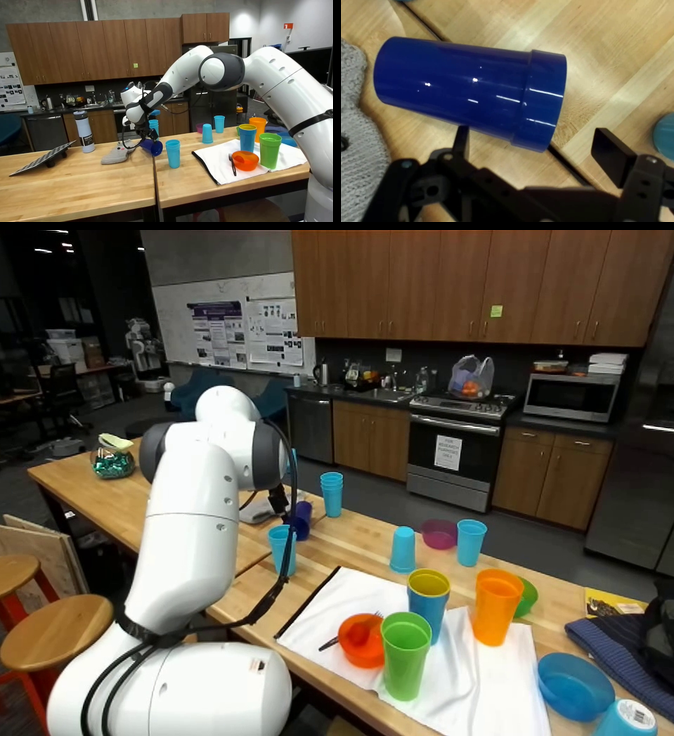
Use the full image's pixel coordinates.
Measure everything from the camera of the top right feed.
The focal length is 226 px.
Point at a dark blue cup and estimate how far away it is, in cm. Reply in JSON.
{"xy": [466, 89], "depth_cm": 17.1}
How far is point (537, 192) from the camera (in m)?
0.09
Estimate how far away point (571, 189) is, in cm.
9.5
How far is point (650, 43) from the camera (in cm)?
24.7
